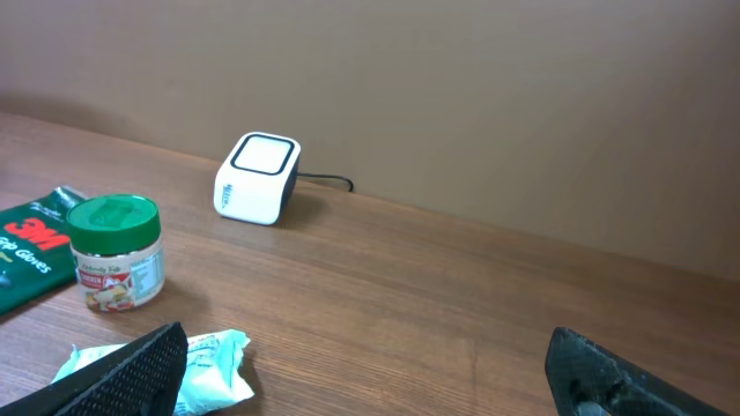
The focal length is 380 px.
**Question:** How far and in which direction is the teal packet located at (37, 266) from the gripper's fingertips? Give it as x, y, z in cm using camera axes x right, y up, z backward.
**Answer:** (-29.5, -1.9, -23.9)

